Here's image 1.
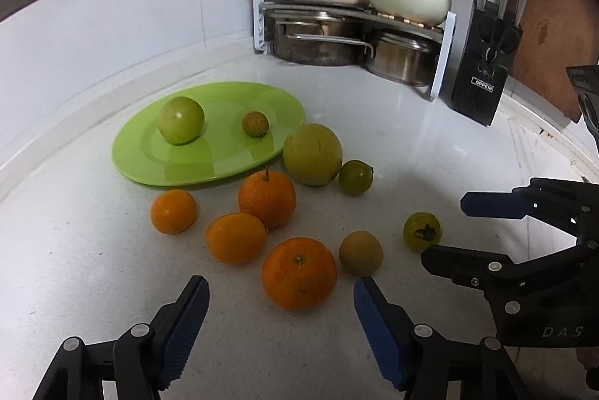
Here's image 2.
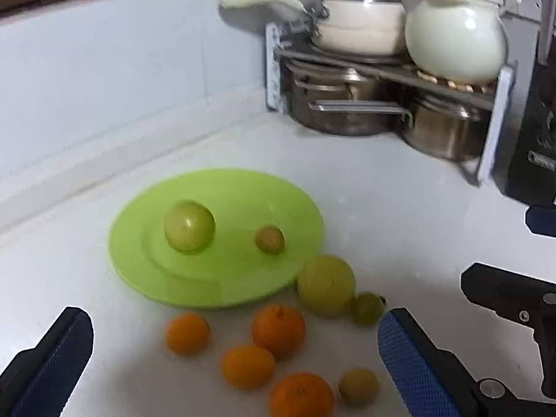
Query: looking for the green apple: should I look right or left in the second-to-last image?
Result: left
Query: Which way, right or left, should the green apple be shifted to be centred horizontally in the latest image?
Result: right
